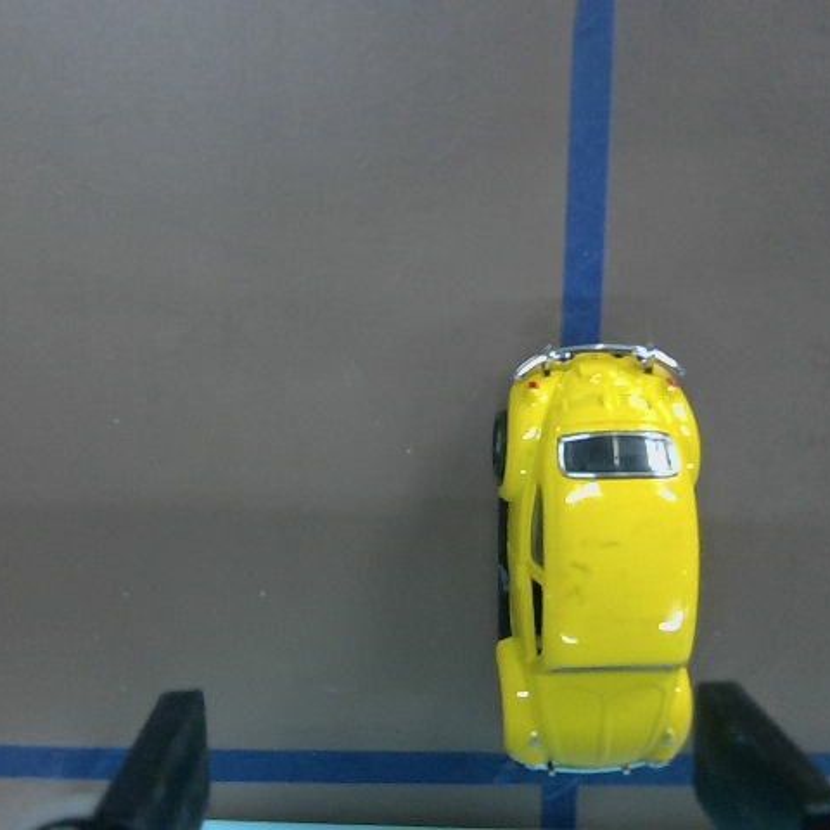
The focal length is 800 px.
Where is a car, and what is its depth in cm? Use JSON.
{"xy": [595, 436], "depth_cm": 18.1}
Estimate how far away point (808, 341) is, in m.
0.206
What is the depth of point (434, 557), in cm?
21.7
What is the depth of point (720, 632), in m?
0.218
